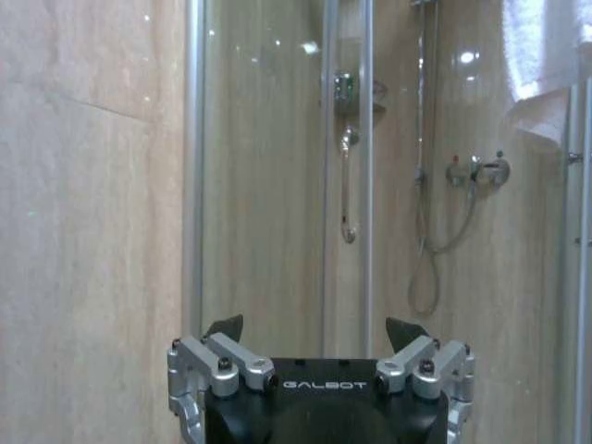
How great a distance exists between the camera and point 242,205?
69.4cm

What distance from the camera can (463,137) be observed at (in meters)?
1.216

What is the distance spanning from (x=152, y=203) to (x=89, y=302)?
20.2 cm

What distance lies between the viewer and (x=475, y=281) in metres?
1.186

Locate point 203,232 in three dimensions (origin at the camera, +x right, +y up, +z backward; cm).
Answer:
(-24.7, -1.9, -76.1)

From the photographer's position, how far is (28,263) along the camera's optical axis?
516mm

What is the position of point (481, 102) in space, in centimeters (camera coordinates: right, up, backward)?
(71.0, 35.6, -118.2)

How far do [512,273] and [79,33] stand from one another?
1398 mm

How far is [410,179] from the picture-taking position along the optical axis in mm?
1340

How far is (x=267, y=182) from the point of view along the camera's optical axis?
0.656 m

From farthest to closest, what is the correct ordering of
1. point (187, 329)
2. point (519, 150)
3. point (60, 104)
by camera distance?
point (519, 150) > point (187, 329) > point (60, 104)

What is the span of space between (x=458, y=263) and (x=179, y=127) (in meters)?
1.097

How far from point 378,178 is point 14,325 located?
1.289 m

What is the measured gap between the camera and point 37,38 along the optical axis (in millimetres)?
524

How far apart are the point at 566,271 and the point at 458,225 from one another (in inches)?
13.89

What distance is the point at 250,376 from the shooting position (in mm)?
129

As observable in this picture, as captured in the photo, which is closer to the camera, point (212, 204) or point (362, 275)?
point (362, 275)

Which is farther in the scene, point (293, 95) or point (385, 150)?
point (385, 150)

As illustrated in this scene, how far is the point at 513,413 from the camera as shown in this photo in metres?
1.110

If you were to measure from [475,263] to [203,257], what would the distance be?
1.034 metres

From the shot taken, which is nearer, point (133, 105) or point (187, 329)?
point (133, 105)

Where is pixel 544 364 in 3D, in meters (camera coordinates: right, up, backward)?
(0.862, -0.380, -1.059)

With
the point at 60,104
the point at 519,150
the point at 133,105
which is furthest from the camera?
the point at 519,150
